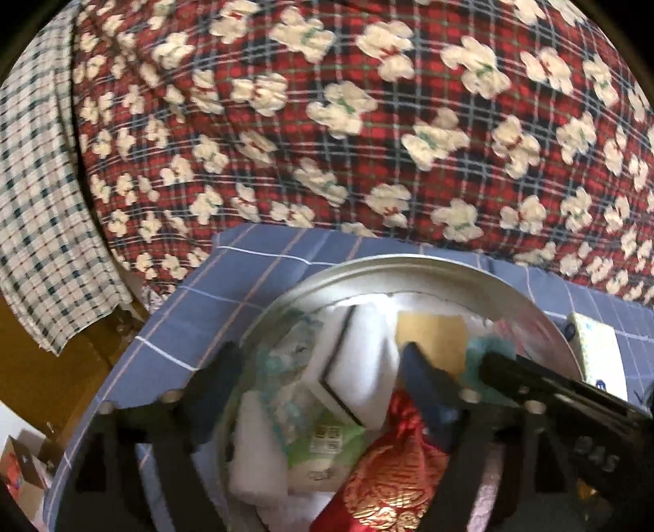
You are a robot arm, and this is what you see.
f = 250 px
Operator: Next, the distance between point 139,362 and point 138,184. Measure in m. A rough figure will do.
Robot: Approx. 0.42 metres.
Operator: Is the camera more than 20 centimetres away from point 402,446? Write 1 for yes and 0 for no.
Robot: 0
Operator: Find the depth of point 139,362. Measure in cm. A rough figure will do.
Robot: Approx. 21 centimetres.
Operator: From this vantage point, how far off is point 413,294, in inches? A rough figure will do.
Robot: Approx. 10 inches.
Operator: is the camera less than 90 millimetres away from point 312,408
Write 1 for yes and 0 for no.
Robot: 0
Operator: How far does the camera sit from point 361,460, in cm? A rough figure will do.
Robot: Approx. 11 centimetres.
